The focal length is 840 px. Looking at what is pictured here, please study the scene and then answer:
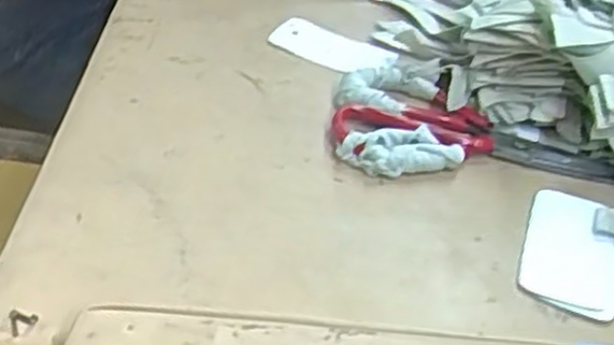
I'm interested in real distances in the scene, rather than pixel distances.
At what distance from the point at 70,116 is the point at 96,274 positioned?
149 millimetres

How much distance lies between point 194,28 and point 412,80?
7.41 inches

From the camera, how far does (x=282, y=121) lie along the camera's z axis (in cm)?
61.0

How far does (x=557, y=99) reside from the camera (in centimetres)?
62.5

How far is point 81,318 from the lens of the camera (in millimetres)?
407

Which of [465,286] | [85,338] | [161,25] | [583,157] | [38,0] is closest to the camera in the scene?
[85,338]

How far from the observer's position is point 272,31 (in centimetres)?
70.1

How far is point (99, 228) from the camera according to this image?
504mm

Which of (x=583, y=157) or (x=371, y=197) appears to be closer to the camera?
(x=371, y=197)

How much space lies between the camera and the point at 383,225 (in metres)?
0.536

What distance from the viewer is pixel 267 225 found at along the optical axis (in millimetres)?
523

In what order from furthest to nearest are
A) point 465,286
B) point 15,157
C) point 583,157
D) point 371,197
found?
point 15,157
point 583,157
point 371,197
point 465,286

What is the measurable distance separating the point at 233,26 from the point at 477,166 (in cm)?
25.2

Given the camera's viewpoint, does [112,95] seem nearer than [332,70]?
Yes

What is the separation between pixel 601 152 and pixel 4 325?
424 mm

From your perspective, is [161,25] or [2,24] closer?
[161,25]

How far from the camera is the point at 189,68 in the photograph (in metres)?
0.653

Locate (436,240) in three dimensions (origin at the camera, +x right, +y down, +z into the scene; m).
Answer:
(0.081, 0.042, 0.526)

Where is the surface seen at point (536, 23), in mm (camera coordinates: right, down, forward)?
(166, -108, 606)

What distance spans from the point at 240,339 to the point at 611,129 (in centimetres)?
33.0

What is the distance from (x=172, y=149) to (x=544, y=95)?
0.277m

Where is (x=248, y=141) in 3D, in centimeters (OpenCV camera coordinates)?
(-4.1, -2.2, 58.5)

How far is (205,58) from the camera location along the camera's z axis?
0.660 metres
